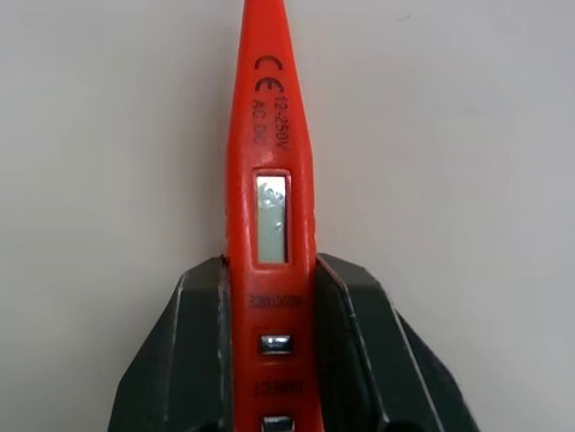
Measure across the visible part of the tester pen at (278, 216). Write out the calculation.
Physical size ~ 1.6 cm
Opposite edges: (226, 218), (312, 215)
Size in the image = sqrt((312 - 226)**2 + (218 - 215)**2) = 86 px
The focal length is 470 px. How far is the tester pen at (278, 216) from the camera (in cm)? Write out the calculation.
Depth = focal length * physical size / size in the image = 470 * 1.6 / 86 = 8.7 cm
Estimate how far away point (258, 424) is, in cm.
8.5
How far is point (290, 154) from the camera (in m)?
0.090
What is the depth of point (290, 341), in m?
0.087
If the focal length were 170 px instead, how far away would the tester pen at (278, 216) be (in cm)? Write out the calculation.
Depth = focal length * physical size / size in the image = 170 * 1.6 / 86 = 3.2 cm
